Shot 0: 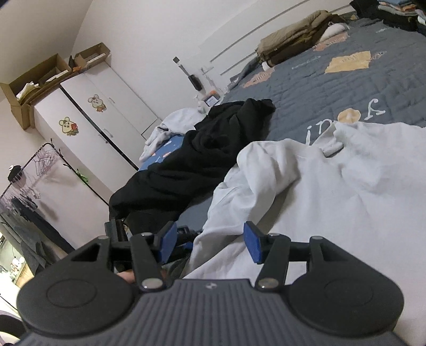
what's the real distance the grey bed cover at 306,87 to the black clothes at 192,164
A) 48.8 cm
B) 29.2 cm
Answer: A
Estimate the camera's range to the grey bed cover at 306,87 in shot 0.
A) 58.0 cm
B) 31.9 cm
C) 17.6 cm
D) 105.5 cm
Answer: A
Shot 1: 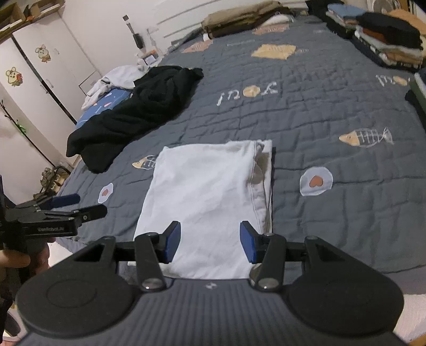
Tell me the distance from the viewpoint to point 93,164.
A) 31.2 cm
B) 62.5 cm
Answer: B
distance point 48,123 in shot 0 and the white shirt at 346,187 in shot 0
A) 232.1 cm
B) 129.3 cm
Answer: A
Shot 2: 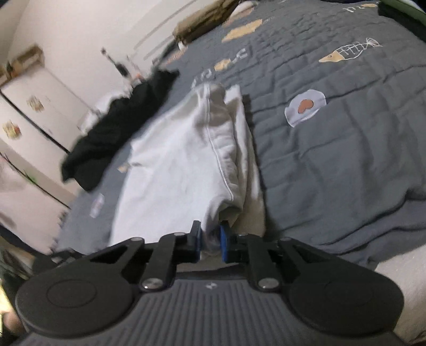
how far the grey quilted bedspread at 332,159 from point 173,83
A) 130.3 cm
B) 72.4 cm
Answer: B
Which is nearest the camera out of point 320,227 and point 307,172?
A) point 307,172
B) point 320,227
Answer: B
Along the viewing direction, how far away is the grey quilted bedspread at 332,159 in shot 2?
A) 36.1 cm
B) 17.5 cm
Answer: B
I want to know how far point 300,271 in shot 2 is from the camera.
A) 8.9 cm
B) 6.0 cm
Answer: B
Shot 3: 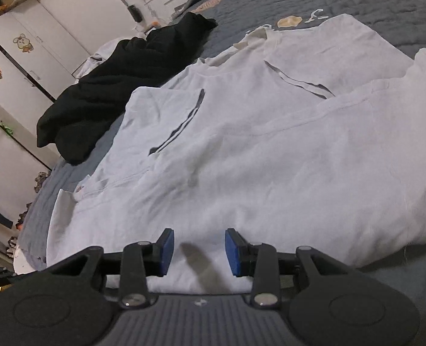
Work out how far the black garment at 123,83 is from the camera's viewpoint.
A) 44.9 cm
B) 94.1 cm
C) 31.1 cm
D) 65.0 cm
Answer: A
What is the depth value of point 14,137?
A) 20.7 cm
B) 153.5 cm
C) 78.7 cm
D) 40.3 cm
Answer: B
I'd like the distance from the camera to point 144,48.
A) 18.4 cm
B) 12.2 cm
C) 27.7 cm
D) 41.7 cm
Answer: D
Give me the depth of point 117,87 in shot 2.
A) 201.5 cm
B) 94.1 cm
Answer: A
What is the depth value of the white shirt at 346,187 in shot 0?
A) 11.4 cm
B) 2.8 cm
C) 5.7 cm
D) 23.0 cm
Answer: D
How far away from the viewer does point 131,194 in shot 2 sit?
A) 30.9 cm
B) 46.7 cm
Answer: A
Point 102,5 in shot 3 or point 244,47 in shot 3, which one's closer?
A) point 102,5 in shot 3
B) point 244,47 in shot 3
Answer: B
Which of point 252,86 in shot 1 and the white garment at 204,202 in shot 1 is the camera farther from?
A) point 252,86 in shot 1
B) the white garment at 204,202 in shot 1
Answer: A
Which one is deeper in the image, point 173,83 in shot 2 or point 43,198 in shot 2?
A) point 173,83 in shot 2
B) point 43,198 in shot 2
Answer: B
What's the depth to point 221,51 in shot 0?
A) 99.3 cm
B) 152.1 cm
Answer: B
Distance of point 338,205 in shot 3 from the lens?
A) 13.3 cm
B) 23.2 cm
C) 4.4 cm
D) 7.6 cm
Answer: A
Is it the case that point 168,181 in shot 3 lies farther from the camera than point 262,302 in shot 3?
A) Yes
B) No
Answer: A
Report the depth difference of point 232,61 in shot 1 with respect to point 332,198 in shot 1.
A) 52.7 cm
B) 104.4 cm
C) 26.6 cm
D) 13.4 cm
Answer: A
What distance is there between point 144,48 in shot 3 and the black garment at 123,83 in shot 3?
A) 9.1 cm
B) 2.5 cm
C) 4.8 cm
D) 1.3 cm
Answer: A
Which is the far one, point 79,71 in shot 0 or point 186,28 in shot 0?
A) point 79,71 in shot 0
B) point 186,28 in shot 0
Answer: A
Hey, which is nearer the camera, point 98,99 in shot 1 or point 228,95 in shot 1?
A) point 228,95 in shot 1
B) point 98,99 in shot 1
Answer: A
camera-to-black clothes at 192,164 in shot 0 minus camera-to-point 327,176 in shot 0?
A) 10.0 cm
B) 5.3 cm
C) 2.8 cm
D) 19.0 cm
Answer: D
